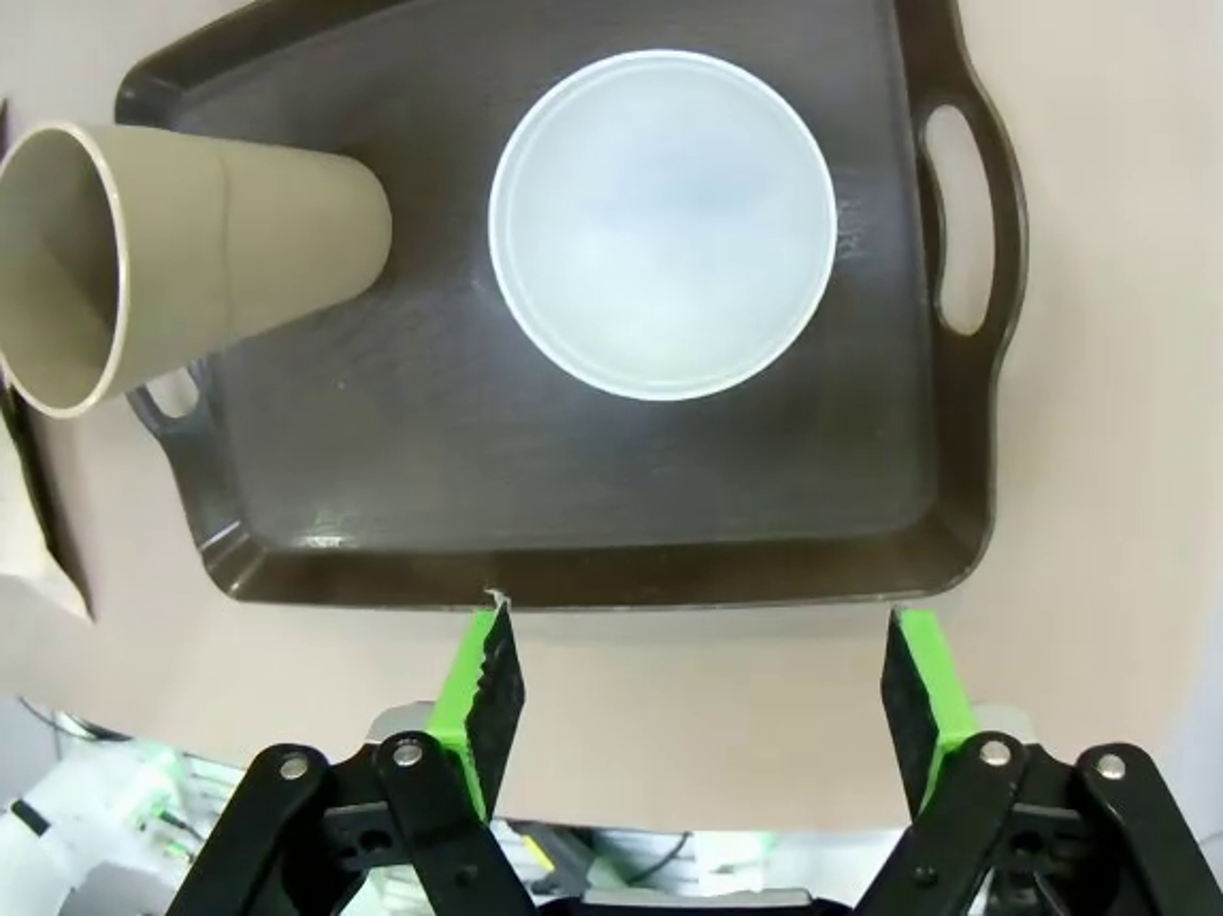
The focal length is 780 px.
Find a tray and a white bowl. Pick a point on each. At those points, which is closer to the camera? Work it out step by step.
Tray: pixel (386, 452), depth ~ 34.5 cm
White bowl: pixel (665, 211), depth ~ 29.0 cm
Depths: 29.0 < 34.5
Closer: white bowl
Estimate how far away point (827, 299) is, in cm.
29.4
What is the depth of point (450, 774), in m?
0.096
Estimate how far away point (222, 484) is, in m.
0.366
